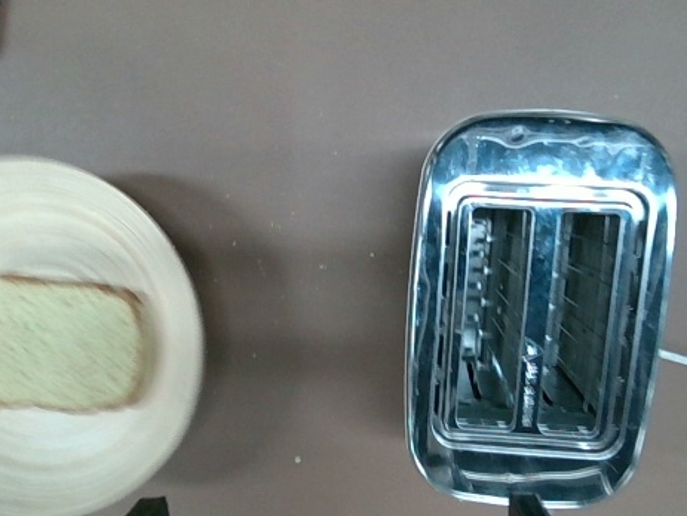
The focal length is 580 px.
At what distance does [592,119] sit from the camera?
332mm

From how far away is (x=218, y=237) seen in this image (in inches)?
21.89

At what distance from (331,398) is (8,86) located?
42.8 cm

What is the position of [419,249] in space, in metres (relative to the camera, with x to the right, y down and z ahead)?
(0.046, -0.005, 0.349)

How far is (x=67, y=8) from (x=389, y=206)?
34.9 centimetres

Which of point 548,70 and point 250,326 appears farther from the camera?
point 250,326

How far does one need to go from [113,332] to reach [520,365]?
0.357 metres

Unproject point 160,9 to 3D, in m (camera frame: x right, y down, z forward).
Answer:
(-0.164, -0.224, 0.542)

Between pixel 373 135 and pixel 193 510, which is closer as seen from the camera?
pixel 373 135

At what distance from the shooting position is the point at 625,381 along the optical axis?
34.4 centimetres

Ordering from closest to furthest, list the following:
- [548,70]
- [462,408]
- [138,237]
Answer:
[462,408]
[548,70]
[138,237]

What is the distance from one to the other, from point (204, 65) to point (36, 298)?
0.253 m

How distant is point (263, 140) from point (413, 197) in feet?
0.483

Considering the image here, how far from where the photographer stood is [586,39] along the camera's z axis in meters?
0.488

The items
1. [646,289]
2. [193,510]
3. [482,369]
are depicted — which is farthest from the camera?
[193,510]

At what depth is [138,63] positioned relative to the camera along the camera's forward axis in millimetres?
550

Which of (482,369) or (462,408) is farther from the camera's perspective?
(482,369)

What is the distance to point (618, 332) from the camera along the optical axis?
34.3 cm

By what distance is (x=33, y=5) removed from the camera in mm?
561

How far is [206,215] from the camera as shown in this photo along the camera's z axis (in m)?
0.556

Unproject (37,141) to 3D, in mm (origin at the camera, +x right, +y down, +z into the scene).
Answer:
(-292, -111, 574)

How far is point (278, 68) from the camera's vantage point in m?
0.531
